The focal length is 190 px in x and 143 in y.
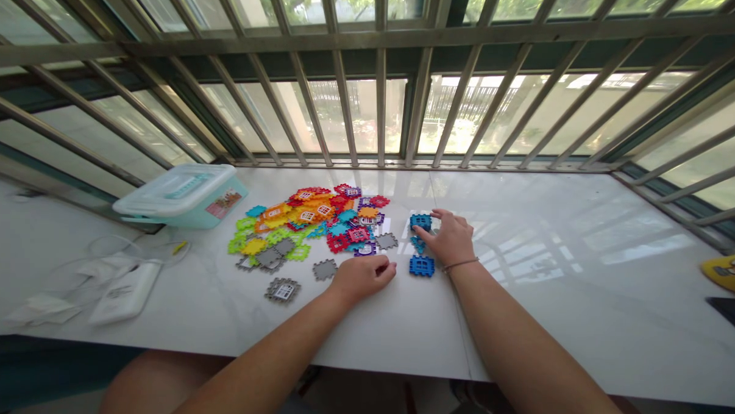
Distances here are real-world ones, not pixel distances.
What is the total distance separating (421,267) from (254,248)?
0.402 metres

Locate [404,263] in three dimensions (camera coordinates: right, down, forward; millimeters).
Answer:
(84, 171, 425)

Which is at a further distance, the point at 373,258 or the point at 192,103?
the point at 192,103

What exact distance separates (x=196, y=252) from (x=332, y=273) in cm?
36.6

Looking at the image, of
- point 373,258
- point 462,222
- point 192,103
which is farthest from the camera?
point 192,103

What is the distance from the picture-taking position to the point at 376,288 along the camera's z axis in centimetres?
34.3

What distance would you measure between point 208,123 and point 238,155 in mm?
153

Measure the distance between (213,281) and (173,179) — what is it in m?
0.392

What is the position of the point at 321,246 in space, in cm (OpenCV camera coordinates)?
(-11.3, 13.1, 47.3)

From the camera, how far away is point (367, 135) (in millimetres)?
4078

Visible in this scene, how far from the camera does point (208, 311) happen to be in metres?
0.384

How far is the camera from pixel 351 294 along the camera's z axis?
0.329m

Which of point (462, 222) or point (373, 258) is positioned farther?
point (462, 222)

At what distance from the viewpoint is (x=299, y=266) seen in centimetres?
43.9

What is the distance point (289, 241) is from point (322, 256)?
103 millimetres

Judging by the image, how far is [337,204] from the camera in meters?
0.558

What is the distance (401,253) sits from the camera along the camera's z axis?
0.446 meters

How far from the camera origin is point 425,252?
436 millimetres

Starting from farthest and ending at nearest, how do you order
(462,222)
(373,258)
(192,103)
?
1. (192,103)
2. (462,222)
3. (373,258)

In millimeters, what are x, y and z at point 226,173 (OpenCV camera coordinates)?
(-393, -123, 540)

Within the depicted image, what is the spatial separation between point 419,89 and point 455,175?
40.8 cm

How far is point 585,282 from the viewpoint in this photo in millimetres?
770
